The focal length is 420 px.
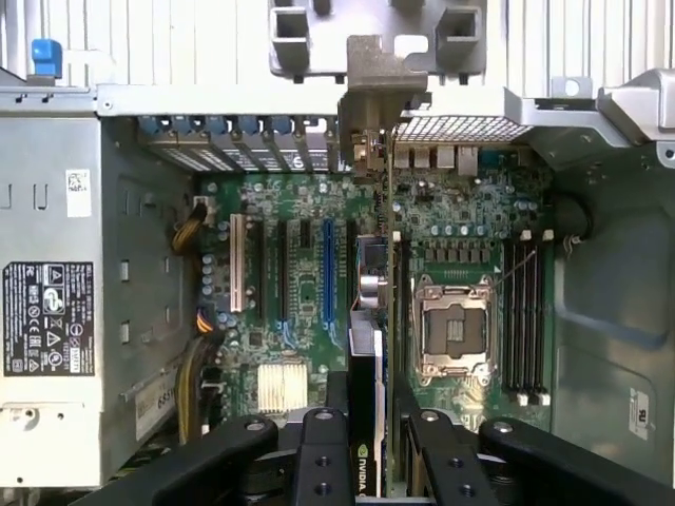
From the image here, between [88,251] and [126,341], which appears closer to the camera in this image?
[88,251]

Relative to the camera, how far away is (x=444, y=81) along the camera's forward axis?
1.290 feet

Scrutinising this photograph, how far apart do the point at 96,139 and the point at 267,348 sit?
222mm

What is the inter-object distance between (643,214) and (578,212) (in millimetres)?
79

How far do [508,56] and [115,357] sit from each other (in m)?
0.414

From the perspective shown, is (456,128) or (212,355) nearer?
(456,128)

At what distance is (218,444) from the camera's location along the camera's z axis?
97 millimetres

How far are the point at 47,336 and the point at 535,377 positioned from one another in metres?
0.379

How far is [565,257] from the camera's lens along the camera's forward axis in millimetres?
369

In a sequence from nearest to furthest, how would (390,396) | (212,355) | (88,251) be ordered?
(390,396), (88,251), (212,355)

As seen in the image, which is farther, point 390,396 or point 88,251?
point 88,251

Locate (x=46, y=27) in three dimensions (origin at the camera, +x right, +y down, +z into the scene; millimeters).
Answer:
(-276, -217, 390)

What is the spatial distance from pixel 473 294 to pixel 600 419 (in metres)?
0.135

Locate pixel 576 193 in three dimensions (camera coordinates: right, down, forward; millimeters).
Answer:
(199, -53, 345)

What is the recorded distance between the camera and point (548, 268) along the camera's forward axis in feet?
1.245

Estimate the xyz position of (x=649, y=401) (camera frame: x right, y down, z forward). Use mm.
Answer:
(200, 92, 265)

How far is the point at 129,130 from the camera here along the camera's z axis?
0.258 meters

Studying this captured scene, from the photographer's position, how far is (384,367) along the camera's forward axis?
0.141 meters

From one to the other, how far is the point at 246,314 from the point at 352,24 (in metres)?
0.286

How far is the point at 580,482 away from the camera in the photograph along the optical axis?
0.287 feet

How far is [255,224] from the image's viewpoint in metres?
0.374

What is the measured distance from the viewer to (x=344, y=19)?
38.6 centimetres

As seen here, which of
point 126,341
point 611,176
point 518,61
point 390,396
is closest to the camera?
point 390,396
